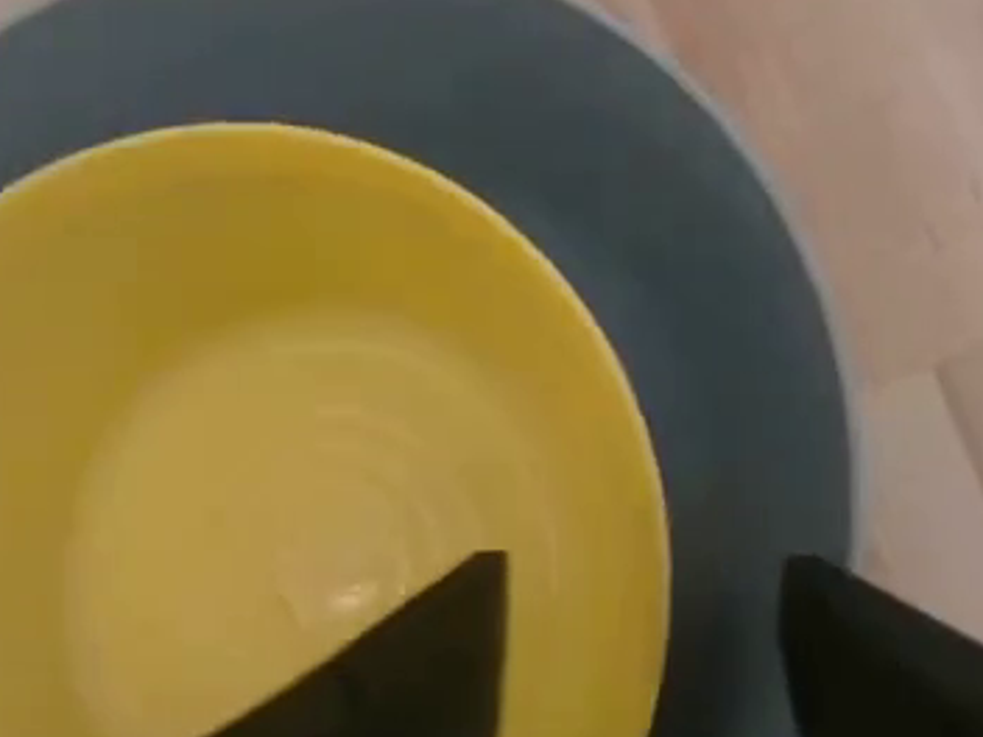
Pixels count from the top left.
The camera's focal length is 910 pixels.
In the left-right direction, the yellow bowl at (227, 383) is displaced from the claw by 67 mm left.
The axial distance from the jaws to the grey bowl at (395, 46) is 60 mm.
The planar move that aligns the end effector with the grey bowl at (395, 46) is 39 mm left and 63 mm up.
